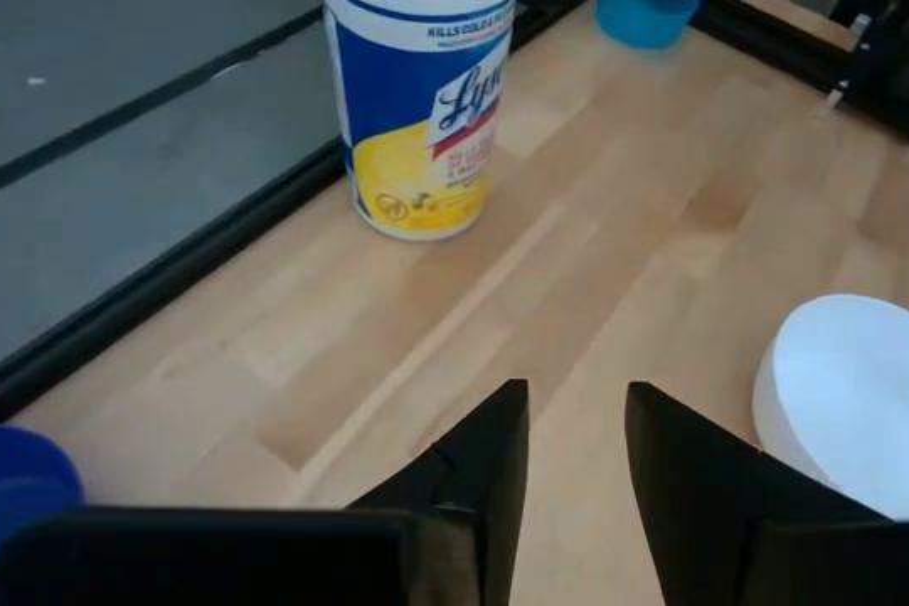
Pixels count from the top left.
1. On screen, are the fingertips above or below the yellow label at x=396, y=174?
Below
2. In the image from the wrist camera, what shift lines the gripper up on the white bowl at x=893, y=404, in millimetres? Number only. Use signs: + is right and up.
251, -140
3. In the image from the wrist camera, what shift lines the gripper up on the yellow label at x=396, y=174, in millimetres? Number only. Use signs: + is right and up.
-96, 17
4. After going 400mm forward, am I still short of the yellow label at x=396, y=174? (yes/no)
No
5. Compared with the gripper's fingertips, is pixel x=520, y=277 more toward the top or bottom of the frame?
Top
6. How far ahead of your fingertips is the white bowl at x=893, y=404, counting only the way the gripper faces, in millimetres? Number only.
242
